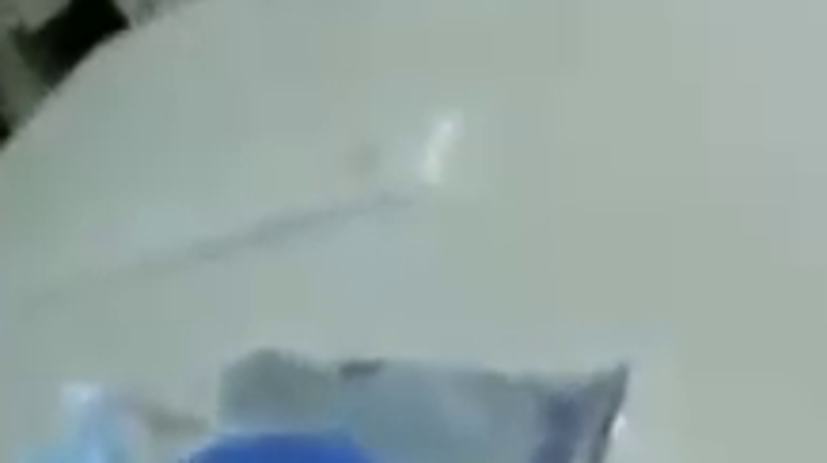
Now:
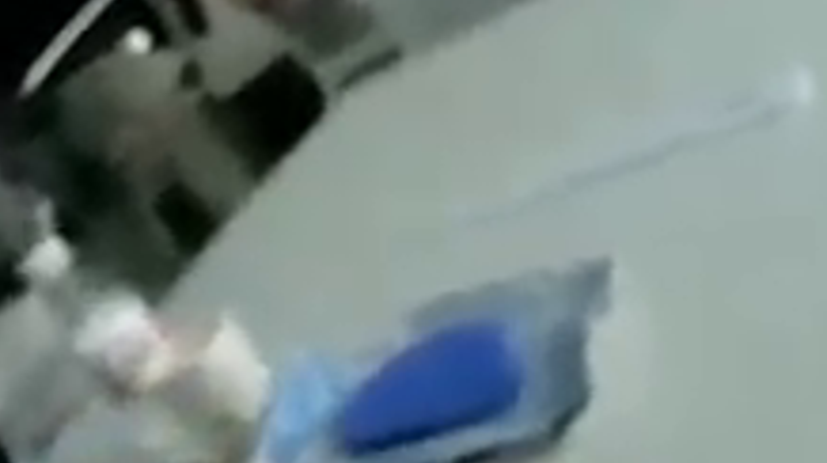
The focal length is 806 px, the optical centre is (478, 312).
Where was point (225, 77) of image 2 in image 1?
[34, 10]
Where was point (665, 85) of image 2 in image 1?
[304, 112]
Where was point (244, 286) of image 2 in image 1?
out of view
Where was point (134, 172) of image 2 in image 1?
out of view
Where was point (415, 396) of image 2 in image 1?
out of view
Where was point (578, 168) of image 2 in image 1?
[172, 237]
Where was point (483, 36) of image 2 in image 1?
out of view
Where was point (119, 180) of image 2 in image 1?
out of view
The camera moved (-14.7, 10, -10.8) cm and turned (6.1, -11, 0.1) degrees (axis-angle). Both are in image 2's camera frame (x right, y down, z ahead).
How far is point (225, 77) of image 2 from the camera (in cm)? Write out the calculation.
Match in image 1: (34, 10)
Lens distortion: too large to triangulate
Estimated depth ~ 335.8 cm
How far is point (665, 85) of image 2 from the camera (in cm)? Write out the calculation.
Match in image 1: (304, 112)
Lens distortion: too large to triangulate
Estimated depth ~ 55.4 cm
